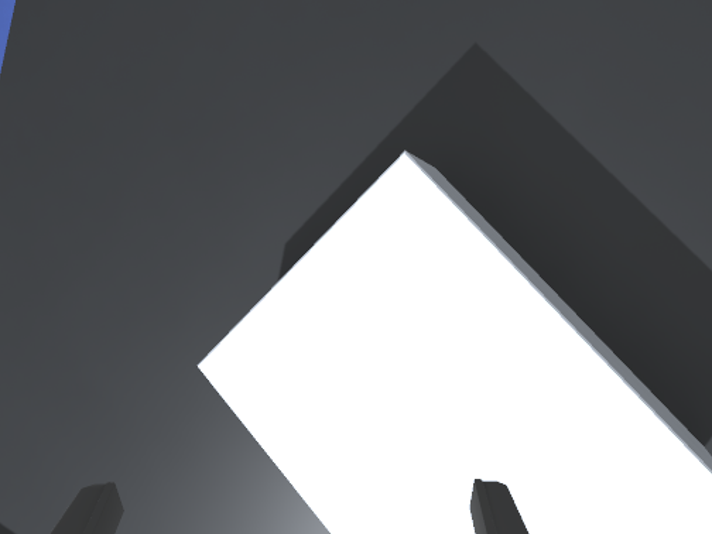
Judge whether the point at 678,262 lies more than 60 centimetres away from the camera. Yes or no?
no
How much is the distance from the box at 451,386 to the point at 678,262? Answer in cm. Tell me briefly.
roughly 12.2 centimetres
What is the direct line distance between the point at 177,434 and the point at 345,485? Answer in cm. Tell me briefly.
roughly 15.2 centimetres
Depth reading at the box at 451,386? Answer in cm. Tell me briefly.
20.7 centimetres, roughly.
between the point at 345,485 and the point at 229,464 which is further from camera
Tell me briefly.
Probably the point at 229,464.
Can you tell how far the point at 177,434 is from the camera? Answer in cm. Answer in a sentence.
It's roughly 33.2 centimetres from the lens.
